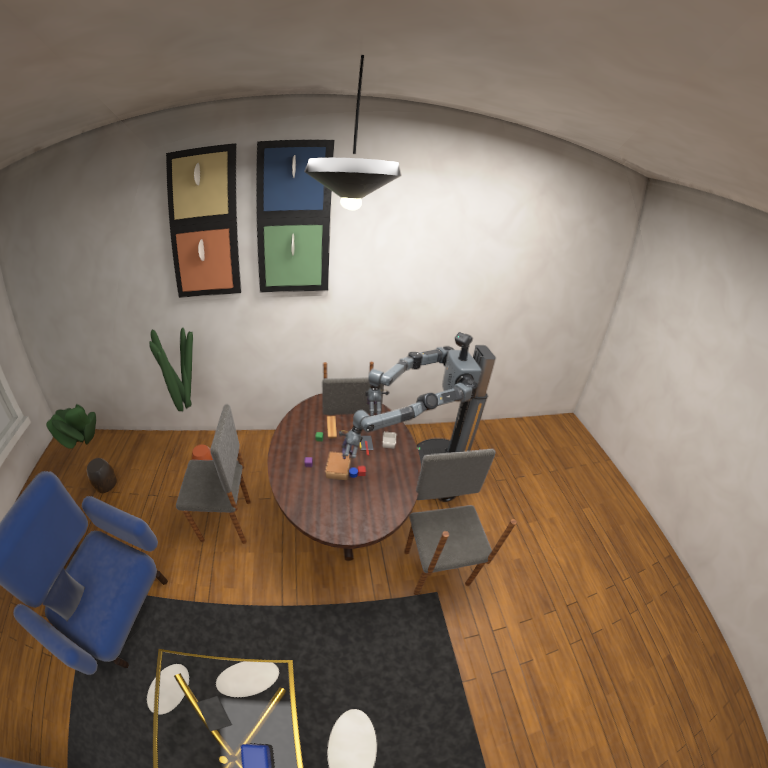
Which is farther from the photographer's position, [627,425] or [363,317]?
[627,425]

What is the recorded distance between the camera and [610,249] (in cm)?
290.1

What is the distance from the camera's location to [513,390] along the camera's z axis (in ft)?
12.301

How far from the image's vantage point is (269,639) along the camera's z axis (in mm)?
1760

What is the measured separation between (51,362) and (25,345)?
43.3 cm

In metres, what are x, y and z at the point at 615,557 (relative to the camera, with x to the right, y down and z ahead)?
(2.083, 1.561, 2.363)

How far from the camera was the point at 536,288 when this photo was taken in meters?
3.058

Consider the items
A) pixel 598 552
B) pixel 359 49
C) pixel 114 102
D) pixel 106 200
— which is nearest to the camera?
pixel 359 49

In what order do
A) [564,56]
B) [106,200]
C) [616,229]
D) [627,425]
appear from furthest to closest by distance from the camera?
1. [627,425]
2. [616,229]
3. [106,200]
4. [564,56]

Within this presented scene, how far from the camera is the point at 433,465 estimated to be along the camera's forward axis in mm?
1931

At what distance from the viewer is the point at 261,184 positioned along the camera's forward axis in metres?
2.128

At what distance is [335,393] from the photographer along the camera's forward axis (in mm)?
2529

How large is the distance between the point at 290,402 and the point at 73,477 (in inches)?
101.47

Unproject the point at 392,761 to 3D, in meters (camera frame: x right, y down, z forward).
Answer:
(0.049, 2.171, 1.139)

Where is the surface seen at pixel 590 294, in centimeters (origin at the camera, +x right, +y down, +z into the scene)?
(221.1, -95.8, 318.0)

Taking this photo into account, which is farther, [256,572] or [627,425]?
[627,425]

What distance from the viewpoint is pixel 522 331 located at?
3316 millimetres

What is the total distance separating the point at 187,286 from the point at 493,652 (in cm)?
355.8

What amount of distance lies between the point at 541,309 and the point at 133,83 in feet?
12.306

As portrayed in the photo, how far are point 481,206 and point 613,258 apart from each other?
1.690m

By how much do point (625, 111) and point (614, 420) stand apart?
10.795 feet

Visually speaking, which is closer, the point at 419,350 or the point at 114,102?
the point at 114,102

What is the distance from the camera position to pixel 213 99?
1.691 metres
